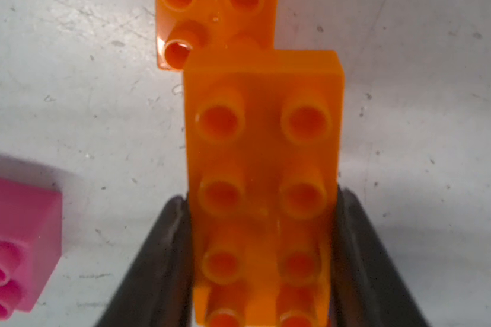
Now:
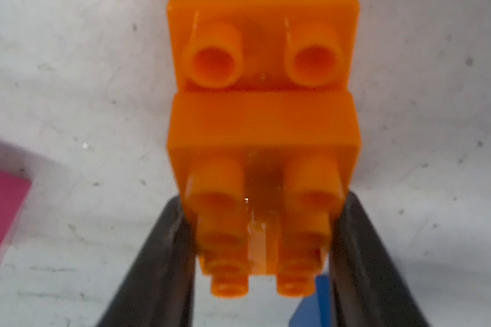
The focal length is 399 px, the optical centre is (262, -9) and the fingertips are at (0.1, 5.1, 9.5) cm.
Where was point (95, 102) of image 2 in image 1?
[84, 119]
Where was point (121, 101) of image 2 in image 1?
[99, 114]
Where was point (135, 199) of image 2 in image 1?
[133, 197]
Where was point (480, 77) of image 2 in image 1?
[334, 38]
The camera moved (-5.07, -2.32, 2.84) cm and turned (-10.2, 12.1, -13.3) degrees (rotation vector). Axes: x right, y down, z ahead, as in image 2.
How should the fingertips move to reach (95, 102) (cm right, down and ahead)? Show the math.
Match in image 1: (84, 119)
Lens distortion: small
Without the rotation = (84, 119) rotated by (10.2, -12.1, 13.3) degrees = (-41, -2)
Disparity in x = -41 − 95 = -136 px
Pixels from centre = -41 − 262 = -303 px
Depth = (focal length × move right − pixels from centre × move ahead) ÷ disparity = (399 × (-5.07) − (-303) × 2.84) ÷ (-136) = (-2022.93 − (-860.52)) ÷ (-136) = -1162.41 ÷ (-136) = 8.5 cm
Right of the camera ≈ -3.6 cm
Down from the camera ≈ 2.2 cm
Offset = (right, down, depth) − fingertips = (-3.6, 2.2, 8.5) − (0.1, 5.1, 9.5) = (-3.7, -2.9, -1.0) cm
Between the fingers? no
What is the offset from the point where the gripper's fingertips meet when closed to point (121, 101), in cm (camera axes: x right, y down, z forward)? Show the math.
Match in image 1: (99, 114)
Lens distortion: small
Without the rotation = (99, 114) rotated by (10.2, -12.1, 13.3) degrees = (-21, -4)
Disparity in x = -21 − 121 = -142 px
Pixels from centre = -21 − 262 = -283 px
Depth = (focal length × move right − pixels from centre × move ahead) ÷ disparity = (399 × (-5.07) − (-283) × 2.84) ÷ (-142) = (-2022.93 − (-803.72)) ÷ (-142) = -1219.21 ÷ (-142) = 8.6 cm
Right of the camera ≈ -3.0 cm
Down from the camera ≈ 2.2 cm
Offset = (right, down, depth) − fingertips = (-3.0, 2.2, 8.6) − (0.1, 5.1, 9.5) = (-3.1, -2.9, -0.9) cm
Between the fingers? no
